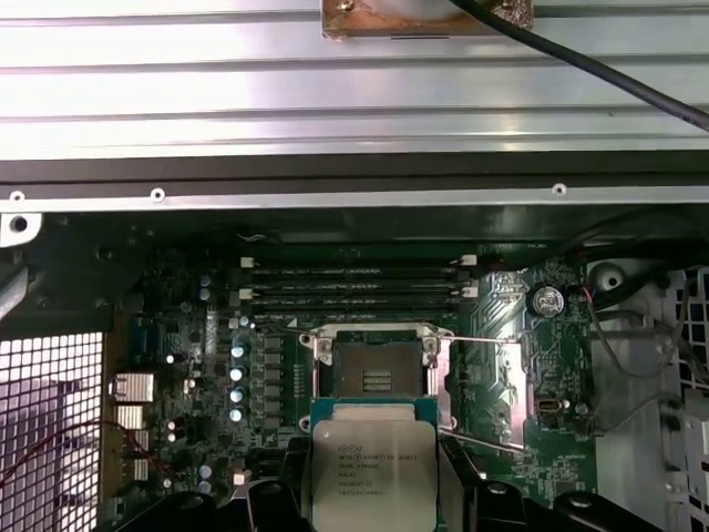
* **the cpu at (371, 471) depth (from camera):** 5.7 in
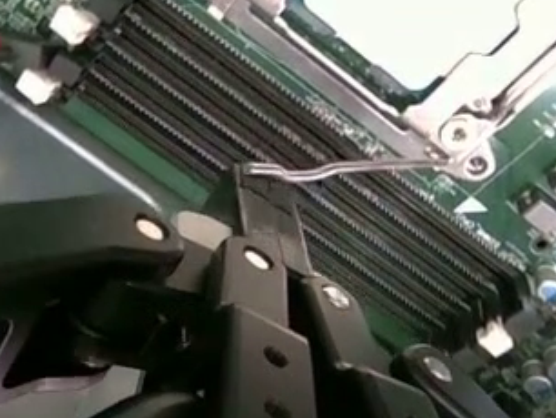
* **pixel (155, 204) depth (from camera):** 8.2 in
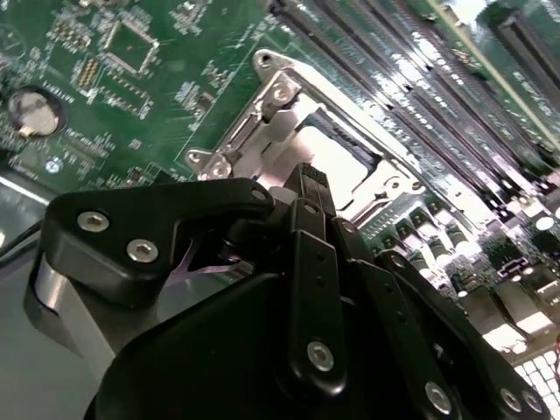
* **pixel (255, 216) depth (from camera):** 4.3 in
